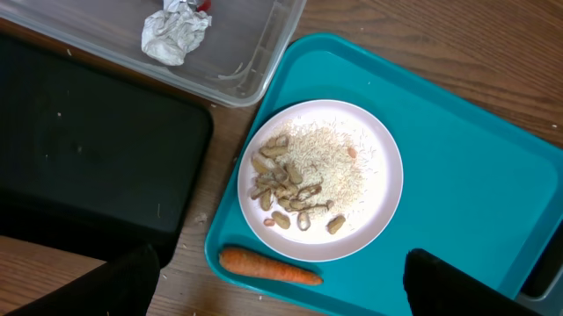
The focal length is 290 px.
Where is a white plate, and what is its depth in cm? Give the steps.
Position in the image: (315, 247)
Edge pixels: (238, 180), (402, 180)
Apparent size = 402 - 238 = 164 px
True size ≈ 18.4 cm
Depth = focal length * true size / apparent size = 290 * 18.4 / 164 = 32.5 cm
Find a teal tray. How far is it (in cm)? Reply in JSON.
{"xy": [479, 211], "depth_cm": 36.6}
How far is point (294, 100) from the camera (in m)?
0.314
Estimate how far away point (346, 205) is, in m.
0.338
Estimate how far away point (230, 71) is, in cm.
30.0
